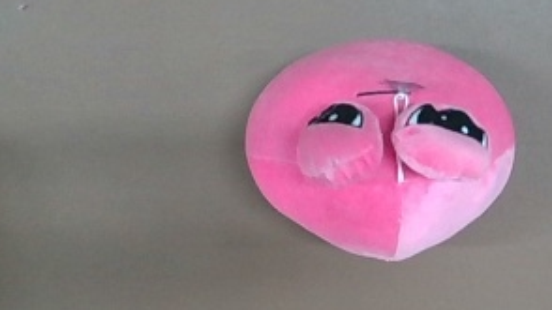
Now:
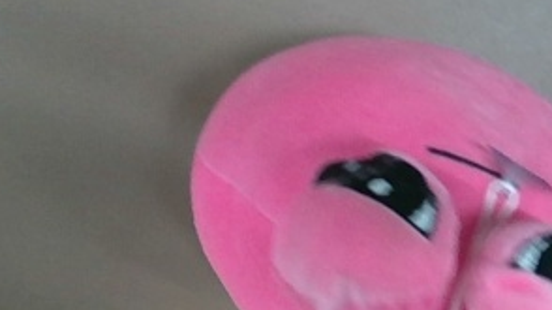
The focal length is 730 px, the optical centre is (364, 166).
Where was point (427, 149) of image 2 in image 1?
[357, 95]
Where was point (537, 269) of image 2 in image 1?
[419, 121]
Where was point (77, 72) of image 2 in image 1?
[160, 151]
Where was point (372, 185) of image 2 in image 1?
[329, 117]
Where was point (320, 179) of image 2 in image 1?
[306, 128]
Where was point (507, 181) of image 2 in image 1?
[401, 92]
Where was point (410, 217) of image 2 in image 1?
[350, 123]
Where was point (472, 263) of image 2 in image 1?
[391, 134]
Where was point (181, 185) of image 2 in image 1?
[247, 189]
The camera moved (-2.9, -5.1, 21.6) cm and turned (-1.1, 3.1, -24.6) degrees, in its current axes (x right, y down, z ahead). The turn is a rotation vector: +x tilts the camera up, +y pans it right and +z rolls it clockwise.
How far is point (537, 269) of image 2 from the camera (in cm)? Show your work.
In image 1: (419, 121)
Lens distortion: small
With the camera's turn undone = (419, 121) rotated by (1.1, -3.1, 24.6) degrees = (397, 126)
Shift in y = 126 − 269 = -143 px
Pixels from centre = 126 − 166 = -40 px
Depth = (focal length × move down − pixels from centre × move ahead) / shift = (730 × (-5.1) − (-40) × 21.6) / (-143) = (-3723 − (-864)) / (-143) = -2859 / (-143) = 20.0 cm
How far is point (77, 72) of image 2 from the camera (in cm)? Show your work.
In image 1: (160, 151)
Lens distortion: small
With the camera's turn undone = (160, 151) rotated by (1.1, -3.1, 24.6) degrees = (146, 44)
Shift in x = 146 − 77 = 69 px
Pixels from centre = 146 − 364 = -218 px
Depth = (focal length × move right − pixels from centre × move ahead) / shift = (730 × (-2.9) − (-218) × 21.6) / 69 = (-2117 − (-4708.8)) / 69 = 2591.8 / 69 = 37.6 cm
